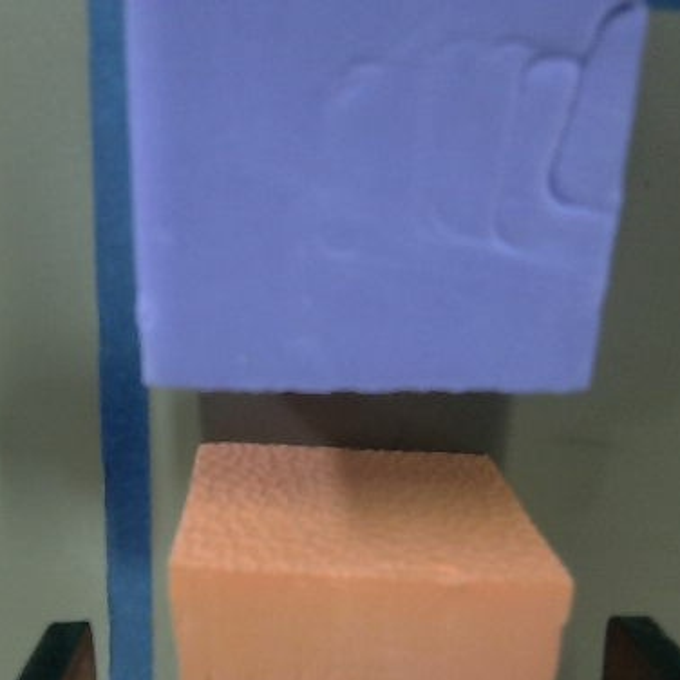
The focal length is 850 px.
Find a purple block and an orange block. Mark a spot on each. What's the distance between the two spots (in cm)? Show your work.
Purple block: pixel (378, 181), depth ≈ 10.4 cm
Orange block: pixel (371, 601), depth ≈ 12.1 cm
Offset in the image plane ≈ 5.5 cm
Depth offset = 12.1 − 10.4 = 1.7 cm
Distance = √(offset in the image plane² + depth offset²) = √(5.5² + 1.7²) = 5.8 cm
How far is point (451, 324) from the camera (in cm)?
10.8
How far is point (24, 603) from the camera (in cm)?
18.6
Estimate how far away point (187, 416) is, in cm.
17.4
